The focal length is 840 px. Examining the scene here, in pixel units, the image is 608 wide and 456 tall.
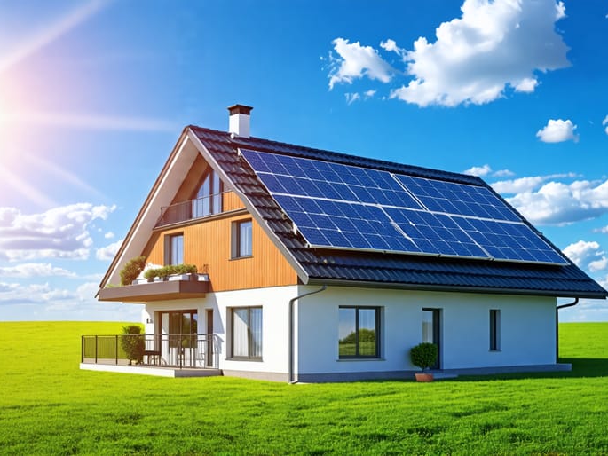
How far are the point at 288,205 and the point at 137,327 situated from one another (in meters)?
9.83

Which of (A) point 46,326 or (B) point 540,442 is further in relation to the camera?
(A) point 46,326

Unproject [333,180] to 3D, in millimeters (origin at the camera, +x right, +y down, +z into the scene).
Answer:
(989, -1602, 28252)

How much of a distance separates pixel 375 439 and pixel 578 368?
1796 centimetres

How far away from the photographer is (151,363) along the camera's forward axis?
30.4 m

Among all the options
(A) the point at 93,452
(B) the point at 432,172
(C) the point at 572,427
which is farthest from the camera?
(B) the point at 432,172

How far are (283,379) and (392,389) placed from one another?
12.2 feet

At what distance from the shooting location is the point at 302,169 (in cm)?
2808

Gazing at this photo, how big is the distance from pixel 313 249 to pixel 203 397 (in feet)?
19.1

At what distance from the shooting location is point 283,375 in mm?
23530

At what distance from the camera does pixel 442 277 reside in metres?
25.9

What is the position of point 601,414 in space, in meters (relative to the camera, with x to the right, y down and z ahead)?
(6.26, 3.93, 17.51)

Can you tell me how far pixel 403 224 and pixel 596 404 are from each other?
9916mm

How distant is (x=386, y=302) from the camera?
987 inches

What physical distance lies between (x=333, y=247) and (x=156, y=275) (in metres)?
8.26

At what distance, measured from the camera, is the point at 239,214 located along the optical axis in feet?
86.5

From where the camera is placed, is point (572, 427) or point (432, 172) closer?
point (572, 427)

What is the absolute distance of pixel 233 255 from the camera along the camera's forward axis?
26467mm

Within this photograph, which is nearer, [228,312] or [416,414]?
[416,414]

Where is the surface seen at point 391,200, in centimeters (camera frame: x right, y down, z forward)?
(302, -93, 2873)

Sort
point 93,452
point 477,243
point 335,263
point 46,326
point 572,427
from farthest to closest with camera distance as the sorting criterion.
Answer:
1. point 46,326
2. point 477,243
3. point 335,263
4. point 572,427
5. point 93,452

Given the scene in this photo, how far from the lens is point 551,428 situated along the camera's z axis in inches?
625

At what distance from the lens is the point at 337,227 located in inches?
974
